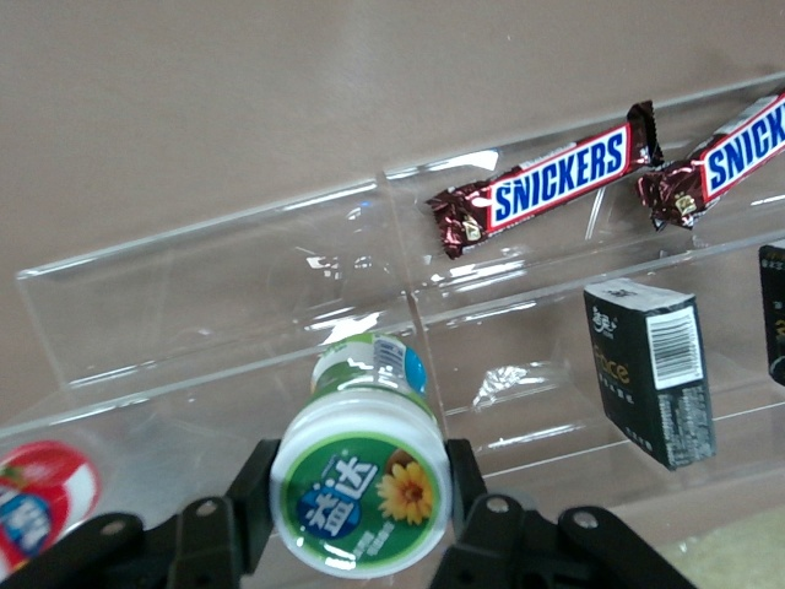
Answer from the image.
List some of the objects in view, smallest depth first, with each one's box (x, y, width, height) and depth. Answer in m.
black small box: [584, 279, 132, 191], 0.192 m
red round container: [0, 441, 101, 139], 0.219 m
snickers bar: [428, 102, 234, 157], 0.279 m
snickers bar: [637, 90, 148, 139], 0.282 m
clear acrylic display rack: [0, 76, 785, 469], 0.328 m

